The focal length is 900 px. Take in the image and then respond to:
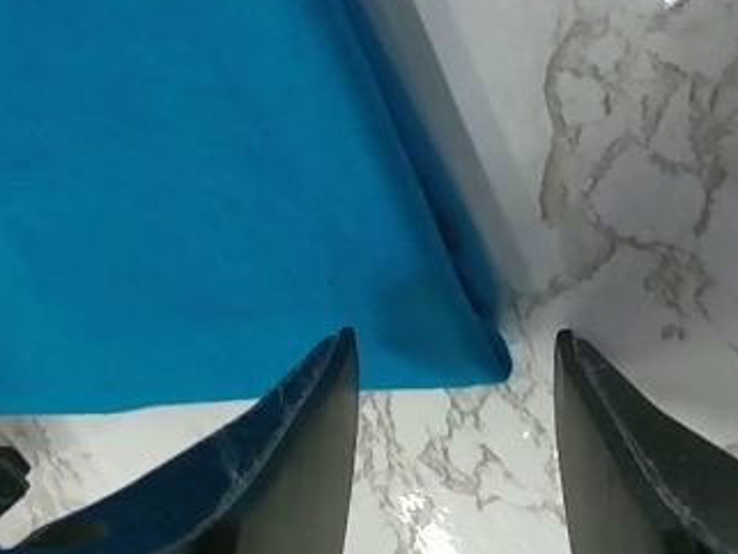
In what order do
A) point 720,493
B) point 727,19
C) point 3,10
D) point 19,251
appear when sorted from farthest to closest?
point 19,251 > point 3,10 > point 727,19 > point 720,493

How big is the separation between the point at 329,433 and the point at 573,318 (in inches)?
1.93

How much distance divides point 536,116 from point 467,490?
8.7 cm

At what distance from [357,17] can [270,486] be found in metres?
0.076

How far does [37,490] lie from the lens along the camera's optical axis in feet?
1.066

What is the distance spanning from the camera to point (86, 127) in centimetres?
17.8

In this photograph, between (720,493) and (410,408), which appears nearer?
(720,493)

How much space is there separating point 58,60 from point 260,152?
48mm

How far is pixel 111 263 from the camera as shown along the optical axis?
19.7cm

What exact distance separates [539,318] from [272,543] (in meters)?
0.077

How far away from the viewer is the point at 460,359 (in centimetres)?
15.4

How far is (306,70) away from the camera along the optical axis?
0.139 metres

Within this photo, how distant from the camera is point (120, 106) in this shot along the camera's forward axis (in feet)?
0.555

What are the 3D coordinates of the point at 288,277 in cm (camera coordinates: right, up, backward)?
(-1.4, 0.0, -16.6)

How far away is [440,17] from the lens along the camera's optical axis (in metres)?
0.131

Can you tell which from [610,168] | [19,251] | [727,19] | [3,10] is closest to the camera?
[727,19]

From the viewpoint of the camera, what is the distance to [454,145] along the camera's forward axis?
0.142 metres

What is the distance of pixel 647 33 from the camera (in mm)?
113

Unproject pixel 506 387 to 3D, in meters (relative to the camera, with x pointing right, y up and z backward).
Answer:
(0.025, -0.020, -0.163)

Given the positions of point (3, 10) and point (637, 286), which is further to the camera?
point (3, 10)

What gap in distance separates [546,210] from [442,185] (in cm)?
1.9

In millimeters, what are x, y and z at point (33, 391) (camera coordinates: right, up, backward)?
(-90, -31, -255)

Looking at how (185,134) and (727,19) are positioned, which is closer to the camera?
(727,19)
